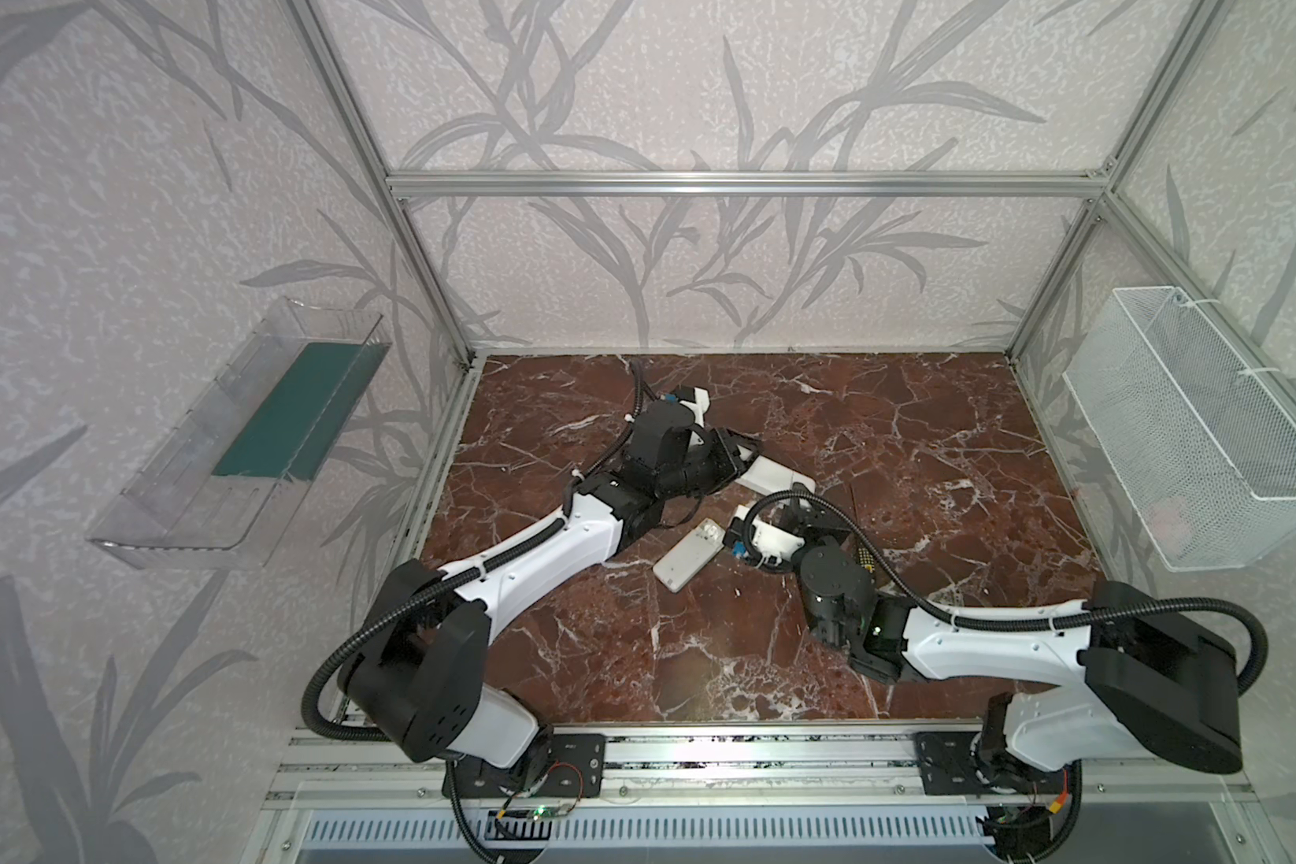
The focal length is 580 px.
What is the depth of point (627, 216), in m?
1.046
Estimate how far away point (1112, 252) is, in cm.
100.6
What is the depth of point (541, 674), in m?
0.838
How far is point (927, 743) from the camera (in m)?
0.769
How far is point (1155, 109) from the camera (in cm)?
86.7
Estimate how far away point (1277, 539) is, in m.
0.669
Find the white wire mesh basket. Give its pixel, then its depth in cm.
(1219, 474), 63.9 cm
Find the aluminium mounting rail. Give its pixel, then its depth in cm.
(309, 771), 76.7 cm
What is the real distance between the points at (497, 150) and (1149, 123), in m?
1.021
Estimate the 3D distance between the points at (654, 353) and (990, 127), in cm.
75.0
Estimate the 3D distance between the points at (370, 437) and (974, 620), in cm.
93.4
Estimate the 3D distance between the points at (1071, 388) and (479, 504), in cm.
100.6
